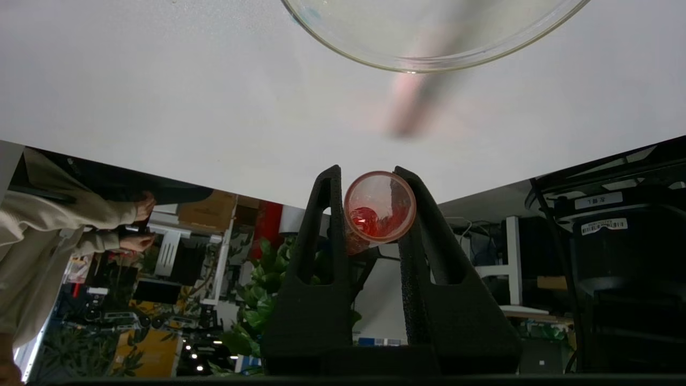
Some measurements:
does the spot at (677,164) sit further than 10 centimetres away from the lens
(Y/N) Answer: Y.
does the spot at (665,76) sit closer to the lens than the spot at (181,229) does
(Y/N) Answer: Y.
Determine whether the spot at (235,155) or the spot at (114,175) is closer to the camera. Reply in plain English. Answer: Measured from the camera, the closer of the spot at (235,155) and the spot at (114,175) is the spot at (235,155).
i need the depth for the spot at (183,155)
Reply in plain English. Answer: The image puts the spot at (183,155) at a depth of 35.6 centimetres.
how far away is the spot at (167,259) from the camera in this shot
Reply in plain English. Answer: The camera's distance to the spot at (167,259) comes out to 266.5 centimetres.
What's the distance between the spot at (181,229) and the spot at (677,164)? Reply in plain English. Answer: distance from the spot at (181,229) to the spot at (677,164) is roughly 281.9 centimetres
